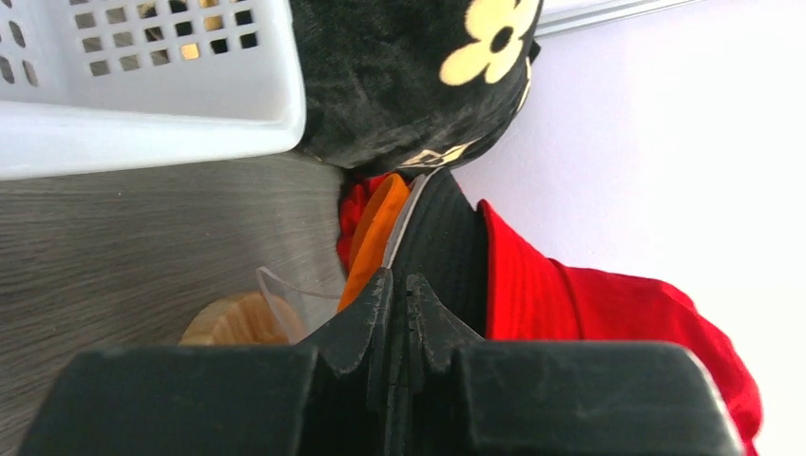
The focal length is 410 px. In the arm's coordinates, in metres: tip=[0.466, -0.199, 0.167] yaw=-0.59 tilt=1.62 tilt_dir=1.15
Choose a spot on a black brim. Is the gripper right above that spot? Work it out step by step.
Black brim: at (442, 247)
Where the gripper would land: (72, 347)
Gap right in the image: about 0.010 m
Gap up in the image: about 0.024 m
Image right, in the arm's axes = (cos(yaw), sin(yaw)) = (cos(-0.59), sin(-0.59)) = (0.831, -0.556)
Image up, in the arm's axes = (-sin(yaw), cos(yaw)) = (0.556, 0.831)
Move = gap right * image right + gap up * image up = 0.010 * (0.831, -0.556) + 0.024 * (0.556, 0.831) = (0.022, 0.014) m
New position = tip + move = (0.466, -0.199) + (0.022, 0.014) = (0.488, -0.185) m
Distance to move = sqrt(0.022^2 + 0.014^2) = 0.026 m
Lined up (within 0.02 m)? 0.026 >= 0.02, so no
